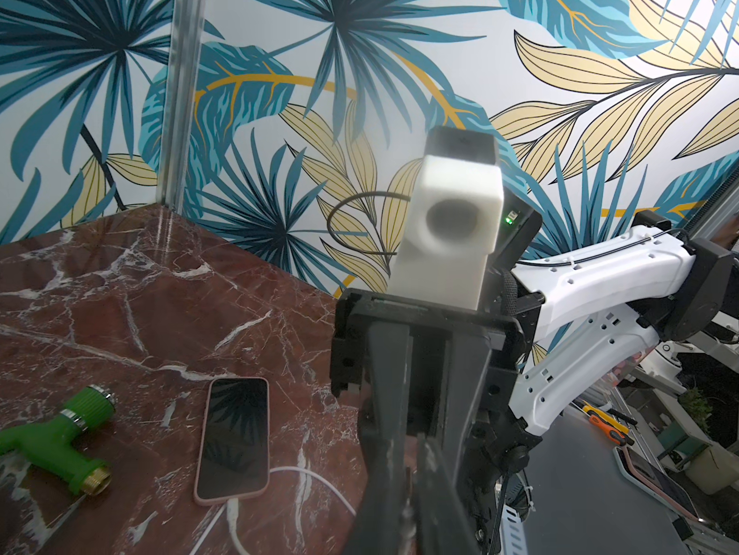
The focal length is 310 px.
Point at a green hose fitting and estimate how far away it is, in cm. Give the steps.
Pixel: (51, 441)
Edges: (46, 422), (83, 493)
Size in the image = √((83 − 46)² + (493 − 422)²) = 80 px
Actual size ≈ 7.6 cm
Depth = focal length × actual size / size in the image = 310 × 7.6 / 80 = 29.4 cm
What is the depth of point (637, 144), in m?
0.573
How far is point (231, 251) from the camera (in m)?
0.671
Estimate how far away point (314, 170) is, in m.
0.670
